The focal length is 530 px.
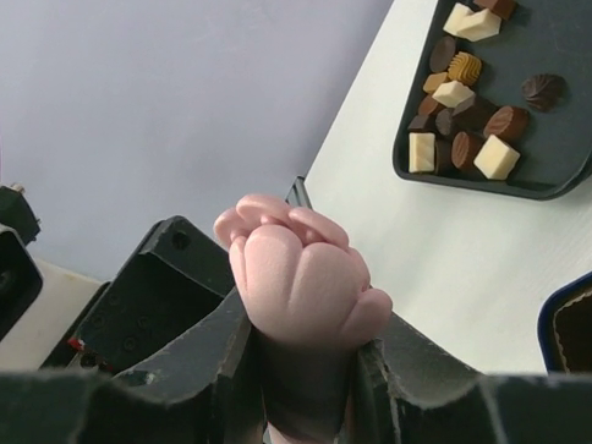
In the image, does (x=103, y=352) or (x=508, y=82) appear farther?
(x=508, y=82)

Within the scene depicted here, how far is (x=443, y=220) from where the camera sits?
0.459 meters

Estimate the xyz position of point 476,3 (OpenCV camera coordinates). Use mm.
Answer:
(159, -193, 457)

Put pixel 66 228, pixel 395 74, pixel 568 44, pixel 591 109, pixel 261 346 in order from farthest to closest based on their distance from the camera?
pixel 66 228 > pixel 395 74 > pixel 568 44 > pixel 591 109 > pixel 261 346

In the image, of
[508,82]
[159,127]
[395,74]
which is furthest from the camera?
[159,127]

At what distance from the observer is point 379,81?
0.645 metres

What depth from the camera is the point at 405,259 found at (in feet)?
1.628

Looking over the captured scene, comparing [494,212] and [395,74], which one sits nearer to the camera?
[494,212]

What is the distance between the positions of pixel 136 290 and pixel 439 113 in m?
0.348

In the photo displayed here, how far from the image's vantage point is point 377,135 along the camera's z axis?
61.7cm

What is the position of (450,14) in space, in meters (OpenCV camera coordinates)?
(0.149, -0.199, 0.499)

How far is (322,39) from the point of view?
72.4 centimetres

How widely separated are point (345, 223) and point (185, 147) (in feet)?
0.942

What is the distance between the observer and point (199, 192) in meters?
0.825

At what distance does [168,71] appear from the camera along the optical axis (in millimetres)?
715

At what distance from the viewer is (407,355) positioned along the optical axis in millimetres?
84

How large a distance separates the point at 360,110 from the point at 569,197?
14.77 inches

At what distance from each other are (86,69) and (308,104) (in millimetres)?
305

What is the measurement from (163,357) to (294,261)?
1.08 inches

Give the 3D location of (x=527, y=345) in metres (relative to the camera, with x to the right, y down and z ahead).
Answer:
(0.151, 0.080, 0.338)

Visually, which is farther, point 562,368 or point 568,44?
point 568,44

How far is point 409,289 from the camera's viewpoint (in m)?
0.478

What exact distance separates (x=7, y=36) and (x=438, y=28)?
0.519m
